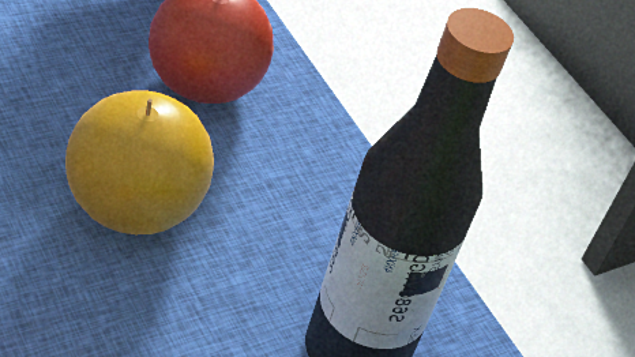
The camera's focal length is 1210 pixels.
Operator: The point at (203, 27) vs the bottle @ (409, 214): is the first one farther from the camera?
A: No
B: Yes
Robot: B
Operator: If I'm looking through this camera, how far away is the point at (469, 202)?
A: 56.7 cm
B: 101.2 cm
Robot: A
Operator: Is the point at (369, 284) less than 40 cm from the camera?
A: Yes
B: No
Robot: B
